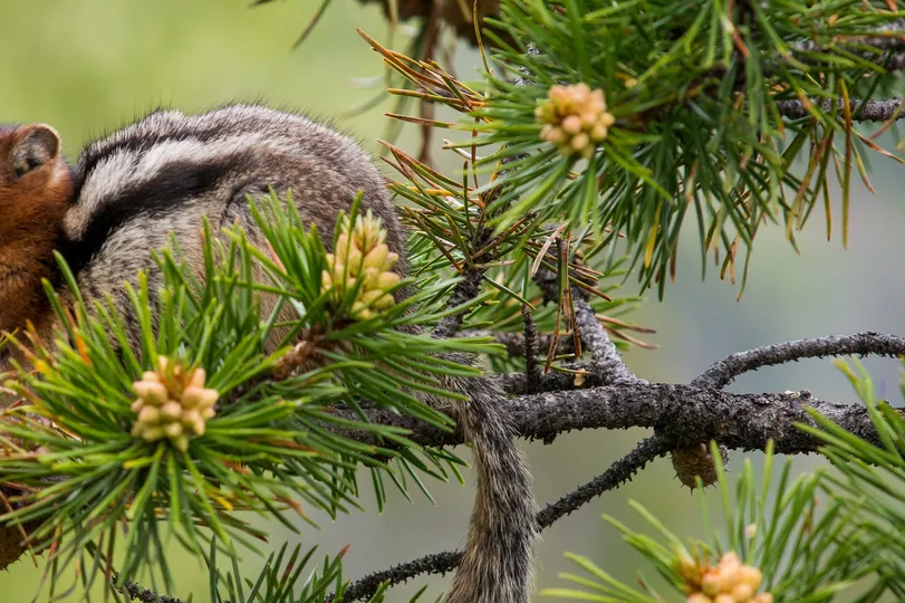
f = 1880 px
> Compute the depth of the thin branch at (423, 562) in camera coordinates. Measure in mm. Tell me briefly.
Roughly 541 millimetres from the viewpoint.
